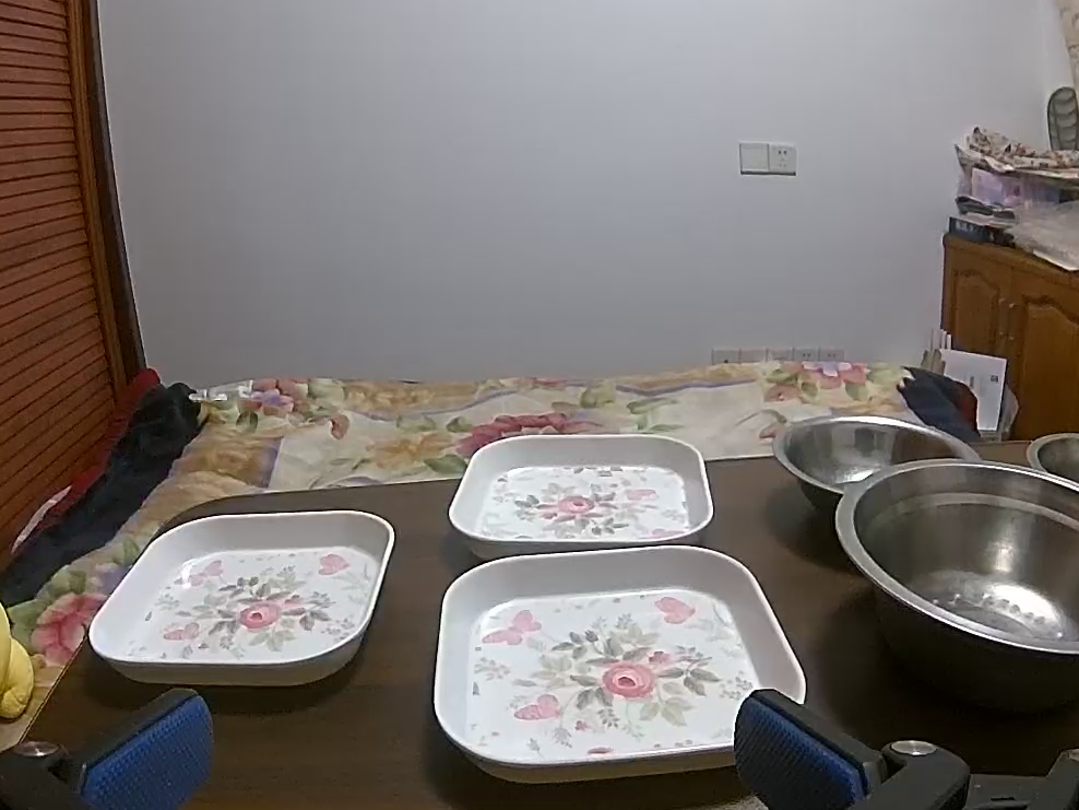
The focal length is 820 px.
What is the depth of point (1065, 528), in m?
0.34
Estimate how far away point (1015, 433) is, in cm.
179.0
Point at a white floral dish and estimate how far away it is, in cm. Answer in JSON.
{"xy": [590, 661], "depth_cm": 35.0}
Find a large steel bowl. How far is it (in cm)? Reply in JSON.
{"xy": [1008, 578], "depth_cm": 36.2}
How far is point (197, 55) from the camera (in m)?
1.89
